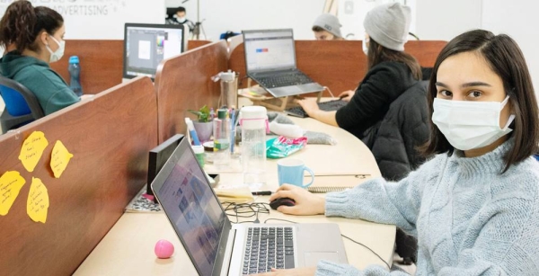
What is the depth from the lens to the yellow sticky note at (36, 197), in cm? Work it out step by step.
Edges: (41, 180), (33, 221)
True span across the line of sight ≈ 7.6 cm
Span in pixels = √((41 − 33)² + (221 − 180)²) = 42 px
Focal length ≈ 560 px
Depth = focal length × true span / span in pixels = 560 × 7.6 / 42 = 101.3 cm
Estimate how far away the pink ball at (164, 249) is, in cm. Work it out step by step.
Edges: (154, 249), (174, 249)
True span across the line of sight ≈ 4.7 cm
Span in pixels = 174 − 154 = 20 px
Depth = focal length × true span / span in pixels = 560 × 4.7 / 20 = 131.6 cm
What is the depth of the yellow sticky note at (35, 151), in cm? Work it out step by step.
Edges: (43, 132), (23, 166)
True span across the line of sight ≈ 7.1 cm
Span in pixels = √((43 − 23)² + (166 − 132)²) = 39 px
Depth = focal length × true span / span in pixels = 560 × 7.1 / 39 = 101.9 cm
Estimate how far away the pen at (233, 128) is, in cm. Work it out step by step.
Edges: (233, 108), (232, 154)
True span across the line of sight ≈ 17.6 cm
Span in pixels = √((233 − 232)² + (154 − 108)²) = 46 px
Depth = focal length × true span / span in pixels = 560 × 17.6 / 46 = 214.3 cm
